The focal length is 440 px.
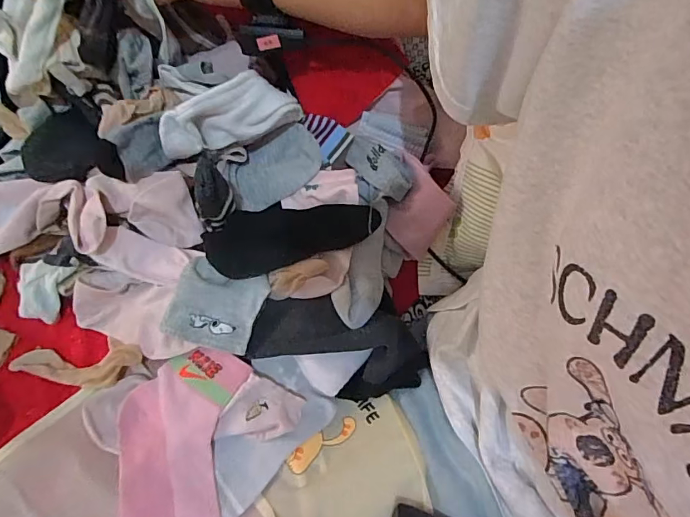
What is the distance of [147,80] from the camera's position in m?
0.507

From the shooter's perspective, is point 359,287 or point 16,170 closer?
point 359,287

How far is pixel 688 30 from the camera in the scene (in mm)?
161

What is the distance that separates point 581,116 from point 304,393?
0.356m

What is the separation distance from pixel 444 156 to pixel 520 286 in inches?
12.69

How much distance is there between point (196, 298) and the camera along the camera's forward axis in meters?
0.431

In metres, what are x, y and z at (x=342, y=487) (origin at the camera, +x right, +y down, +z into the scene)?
(-0.002, 0.206, 0.403)

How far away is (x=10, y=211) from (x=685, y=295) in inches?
23.71

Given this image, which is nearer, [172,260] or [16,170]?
[172,260]

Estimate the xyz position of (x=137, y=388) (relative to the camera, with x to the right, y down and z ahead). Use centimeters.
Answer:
(-20.2, 12.7, 44.9)

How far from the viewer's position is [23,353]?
0.485m

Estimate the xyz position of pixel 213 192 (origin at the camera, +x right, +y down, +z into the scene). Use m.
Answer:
(-0.121, -0.061, 0.416)

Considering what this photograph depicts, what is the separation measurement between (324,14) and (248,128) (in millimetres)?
135

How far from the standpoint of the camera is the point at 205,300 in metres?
0.435

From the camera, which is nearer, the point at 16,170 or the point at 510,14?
the point at 510,14

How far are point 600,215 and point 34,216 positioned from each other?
0.551 m

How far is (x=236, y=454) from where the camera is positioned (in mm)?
443

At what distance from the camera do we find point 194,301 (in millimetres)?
431

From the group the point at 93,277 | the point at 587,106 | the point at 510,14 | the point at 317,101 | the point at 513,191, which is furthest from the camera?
the point at 317,101

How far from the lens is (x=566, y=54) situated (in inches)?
8.47

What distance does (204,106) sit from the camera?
44.6 centimetres

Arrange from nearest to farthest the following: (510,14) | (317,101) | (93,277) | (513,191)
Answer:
(513,191)
(510,14)
(93,277)
(317,101)

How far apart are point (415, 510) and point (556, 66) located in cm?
34.2
